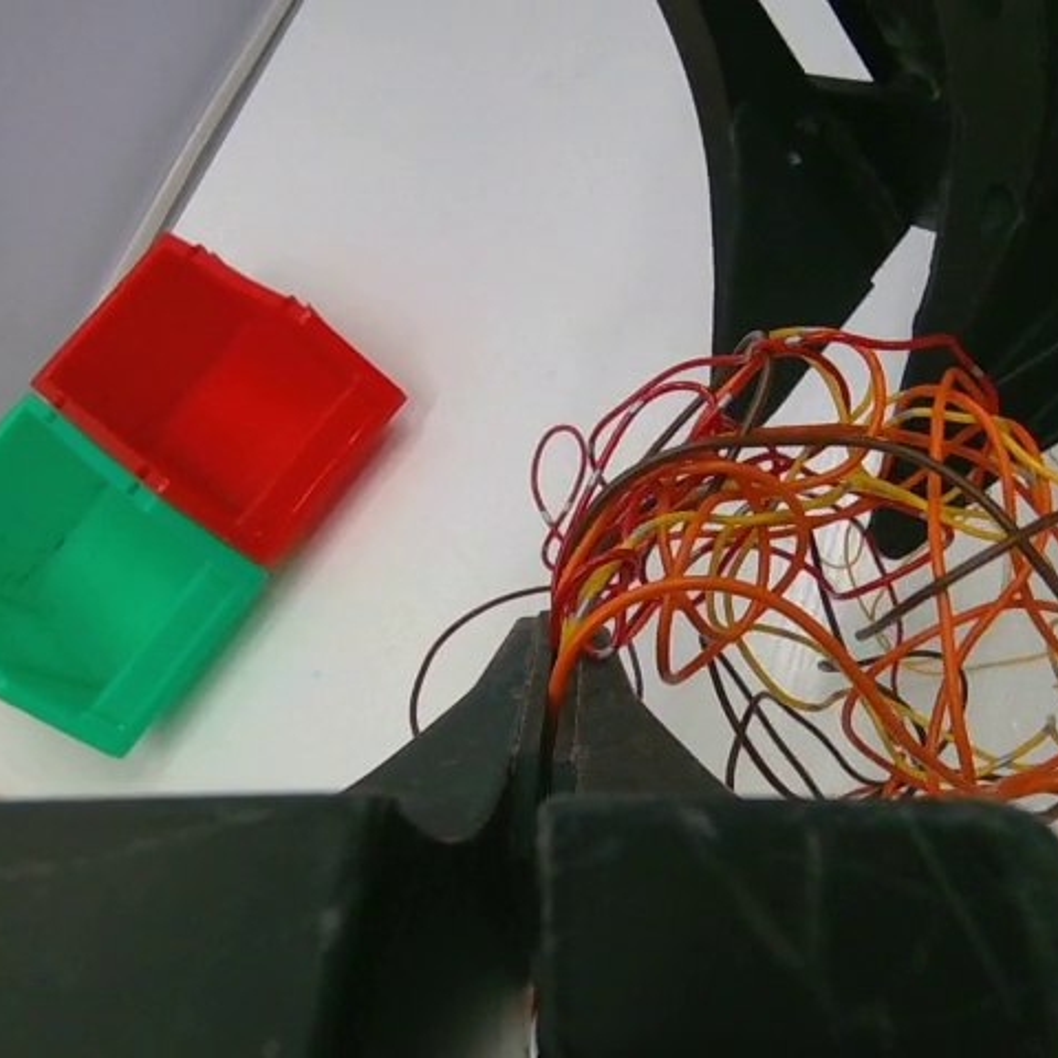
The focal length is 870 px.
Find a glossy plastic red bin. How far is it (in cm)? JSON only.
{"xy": [208, 380], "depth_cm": 55.3}
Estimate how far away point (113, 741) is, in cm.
43.4
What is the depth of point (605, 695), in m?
0.105
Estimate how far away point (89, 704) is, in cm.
44.2
